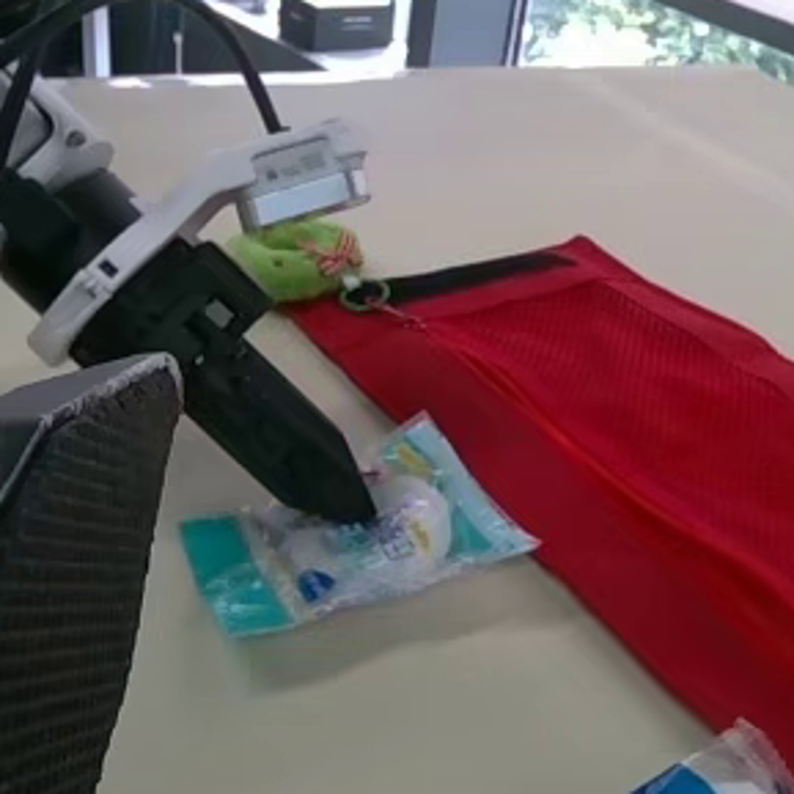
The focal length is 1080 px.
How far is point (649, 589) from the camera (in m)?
0.335
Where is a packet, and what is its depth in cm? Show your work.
Position in the image: (276, 567)
Opposite edges: (195, 582), (477, 482)
Apparent size = √((477 − 195)² + (582 − 482)²) = 299 px
Real size ≈ 9.9 cm
Depth = focal length × real size / apparent size = 1080 × 9.9 / 299 = 35.8 cm
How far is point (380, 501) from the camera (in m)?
0.346
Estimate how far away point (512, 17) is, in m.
1.565
